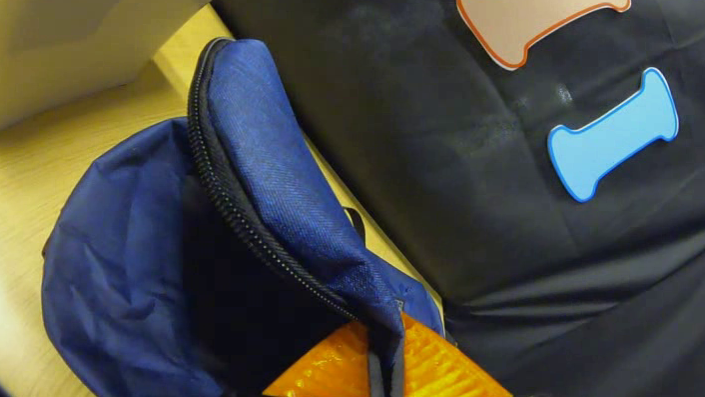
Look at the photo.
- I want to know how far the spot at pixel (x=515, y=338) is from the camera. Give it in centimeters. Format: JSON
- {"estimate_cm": 62.9}
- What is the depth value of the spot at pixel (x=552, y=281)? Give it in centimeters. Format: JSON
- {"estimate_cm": 53.7}
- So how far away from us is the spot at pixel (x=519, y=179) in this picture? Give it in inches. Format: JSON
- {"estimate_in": 18.3}
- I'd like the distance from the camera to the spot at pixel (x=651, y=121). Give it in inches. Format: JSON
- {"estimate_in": 14.1}
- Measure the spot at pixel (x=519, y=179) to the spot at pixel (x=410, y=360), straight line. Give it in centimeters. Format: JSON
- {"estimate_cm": 45.4}
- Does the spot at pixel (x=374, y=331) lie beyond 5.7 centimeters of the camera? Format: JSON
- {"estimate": true}
